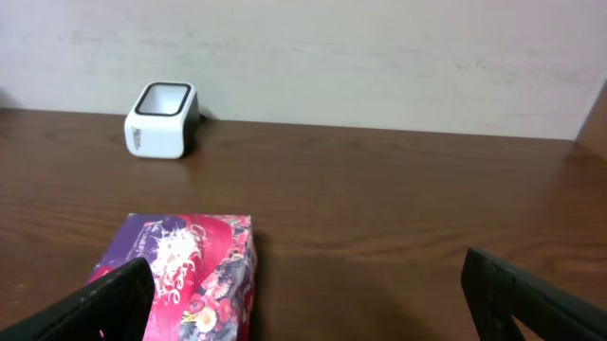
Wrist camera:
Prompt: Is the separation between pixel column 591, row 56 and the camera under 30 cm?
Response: no

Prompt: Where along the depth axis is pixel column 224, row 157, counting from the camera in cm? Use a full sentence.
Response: As far as I can tell, pixel column 224, row 157 is 48.3 cm from the camera.

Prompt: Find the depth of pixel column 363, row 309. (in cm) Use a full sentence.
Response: Pixel column 363, row 309 has a depth from the camera of 27.2 cm.

